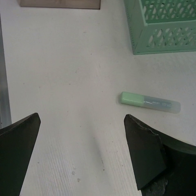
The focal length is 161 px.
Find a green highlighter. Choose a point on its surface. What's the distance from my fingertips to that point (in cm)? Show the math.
Where the fingertips would meet: pixel (81, 118), depth ≈ 14.9 cm
Green highlighter: pixel (150, 102), depth ≈ 31.1 cm
Ahead = object depth − fingertip depth = 31.1 − 14.9 = 16.2 cm
Right of the fingertips ≈ 12.7 cm
Down from the fingertips ≈ -1.2 cm
Distance = √(ahead² + right² + down²) = √(16.2² + 12.7² + (-1.2)²) = 20.6 cm
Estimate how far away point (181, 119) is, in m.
0.312
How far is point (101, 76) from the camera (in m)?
0.352
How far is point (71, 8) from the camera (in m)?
0.425
